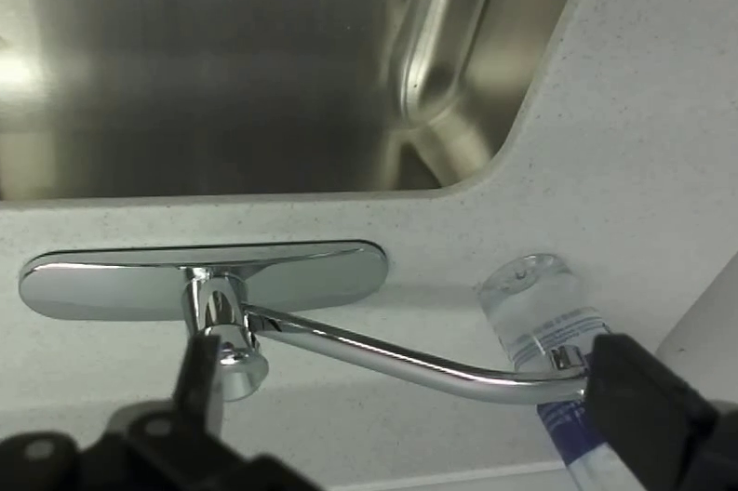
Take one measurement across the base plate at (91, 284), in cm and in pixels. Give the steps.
Real size ≈ 25.9 cm
Opposite edges: (19, 289), (385, 275)
Apparent size = √((385 − 19)² + (289 − 275)²) = 366 px
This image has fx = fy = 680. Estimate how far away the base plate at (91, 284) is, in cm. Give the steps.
Depth = focal length × real size ÷ apparent size = 680 × 25.9 ÷ 366 = 48.1 cm
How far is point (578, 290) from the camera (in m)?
0.534
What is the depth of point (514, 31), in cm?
47.4
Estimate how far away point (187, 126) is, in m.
0.557
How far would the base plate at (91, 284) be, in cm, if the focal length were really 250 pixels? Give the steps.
Depth = focal length × real size ÷ apparent size = 250 × 25.9 ÷ 366 = 17.7 cm
